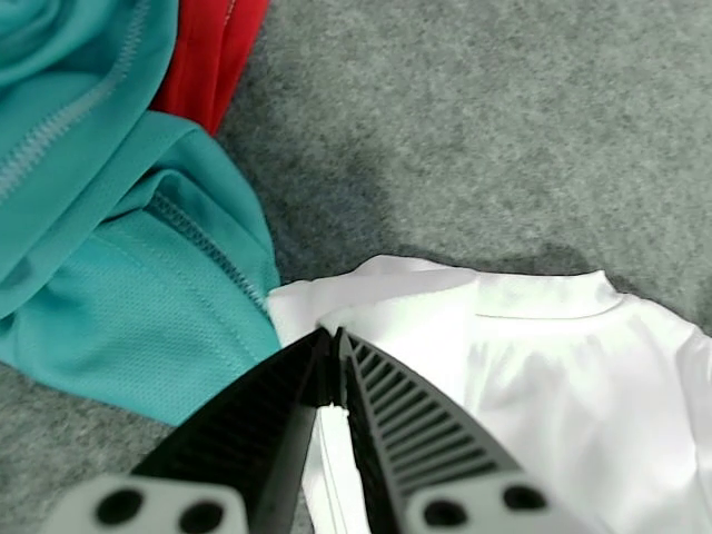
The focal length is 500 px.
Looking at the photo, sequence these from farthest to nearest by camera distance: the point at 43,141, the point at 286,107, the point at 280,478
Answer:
the point at 286,107
the point at 43,141
the point at 280,478

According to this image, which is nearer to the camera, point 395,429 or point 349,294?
point 395,429

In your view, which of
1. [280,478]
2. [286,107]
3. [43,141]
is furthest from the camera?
[286,107]

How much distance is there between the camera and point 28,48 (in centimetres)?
12.4

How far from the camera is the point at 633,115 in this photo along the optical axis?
0.238m

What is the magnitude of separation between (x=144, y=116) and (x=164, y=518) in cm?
10.8

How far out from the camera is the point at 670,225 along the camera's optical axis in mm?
242

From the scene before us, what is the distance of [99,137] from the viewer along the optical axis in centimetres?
13.2

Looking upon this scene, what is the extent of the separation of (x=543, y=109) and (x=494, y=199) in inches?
1.89

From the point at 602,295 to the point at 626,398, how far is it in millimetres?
46

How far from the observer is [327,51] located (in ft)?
0.620

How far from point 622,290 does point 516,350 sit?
0.069 meters

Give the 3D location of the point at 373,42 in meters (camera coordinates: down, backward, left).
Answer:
(-0.085, -0.195, -0.010)

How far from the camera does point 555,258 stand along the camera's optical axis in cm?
22.0

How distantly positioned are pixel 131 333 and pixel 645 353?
204 millimetres

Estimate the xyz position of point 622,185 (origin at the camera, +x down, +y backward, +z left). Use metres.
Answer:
(-0.036, -0.234, -0.126)

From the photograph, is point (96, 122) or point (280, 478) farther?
point (96, 122)

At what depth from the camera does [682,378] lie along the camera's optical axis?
224mm

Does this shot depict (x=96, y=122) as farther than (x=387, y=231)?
No

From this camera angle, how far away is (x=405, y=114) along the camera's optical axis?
7.81 inches

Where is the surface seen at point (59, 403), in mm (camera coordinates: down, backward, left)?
(43, -155, 88)

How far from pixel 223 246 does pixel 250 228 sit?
0.011 meters

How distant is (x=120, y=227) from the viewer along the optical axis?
137 mm
